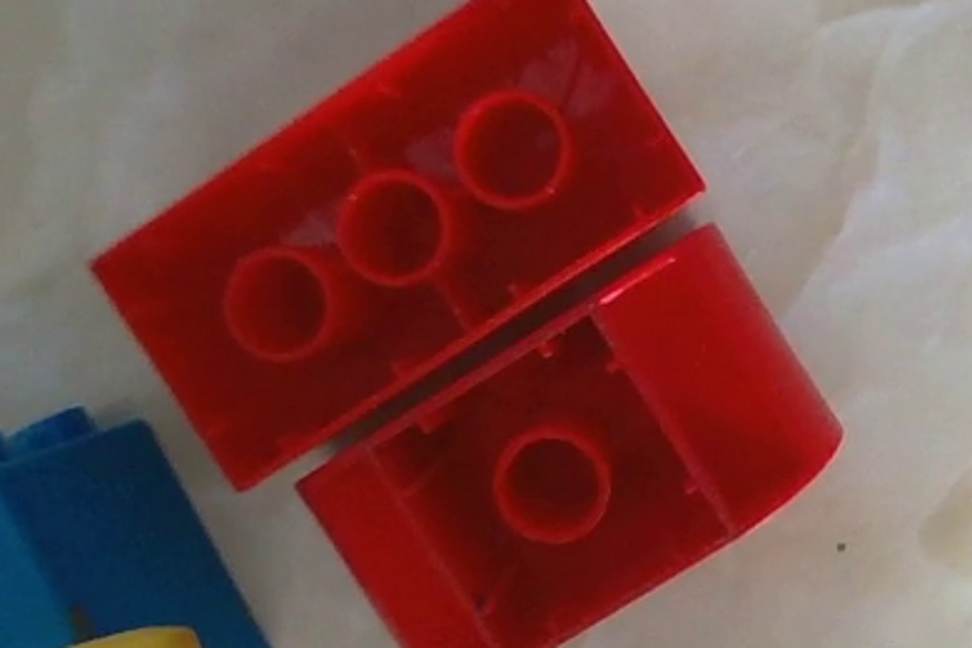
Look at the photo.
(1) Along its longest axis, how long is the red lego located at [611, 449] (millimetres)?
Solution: 57 millimetres
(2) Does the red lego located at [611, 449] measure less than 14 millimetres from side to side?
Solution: No
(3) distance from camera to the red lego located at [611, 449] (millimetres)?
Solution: 112 millimetres
